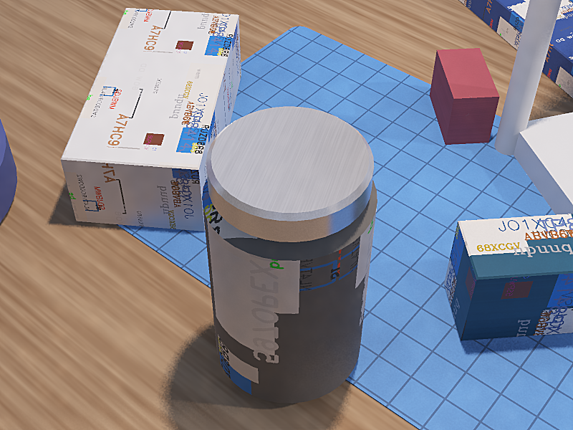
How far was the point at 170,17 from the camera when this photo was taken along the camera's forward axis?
1.677 feet

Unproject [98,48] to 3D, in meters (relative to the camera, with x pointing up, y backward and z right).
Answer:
(0.114, -0.571, -0.129)

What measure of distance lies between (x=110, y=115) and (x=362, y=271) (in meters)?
0.186

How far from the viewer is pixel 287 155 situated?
31.1cm

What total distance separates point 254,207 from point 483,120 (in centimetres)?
24.1

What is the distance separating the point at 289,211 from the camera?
0.291 metres

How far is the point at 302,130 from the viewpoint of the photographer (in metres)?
0.321

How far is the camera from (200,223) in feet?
1.466

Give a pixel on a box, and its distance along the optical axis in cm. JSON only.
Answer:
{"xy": [154, 120], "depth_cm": 44.3}

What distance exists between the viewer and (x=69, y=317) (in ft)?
1.353

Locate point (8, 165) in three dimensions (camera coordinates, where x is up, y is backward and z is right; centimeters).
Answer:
(2.7, -45.8, -15.3)

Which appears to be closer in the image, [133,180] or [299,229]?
[299,229]

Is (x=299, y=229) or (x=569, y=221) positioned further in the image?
(x=569, y=221)

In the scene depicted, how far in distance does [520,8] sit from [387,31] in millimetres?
91

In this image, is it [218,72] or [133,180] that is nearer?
[133,180]

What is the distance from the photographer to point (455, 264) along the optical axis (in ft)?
1.317

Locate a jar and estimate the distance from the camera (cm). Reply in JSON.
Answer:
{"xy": [289, 250], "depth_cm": 30.1}

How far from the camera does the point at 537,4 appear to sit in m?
0.424

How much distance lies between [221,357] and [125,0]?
0.335 metres
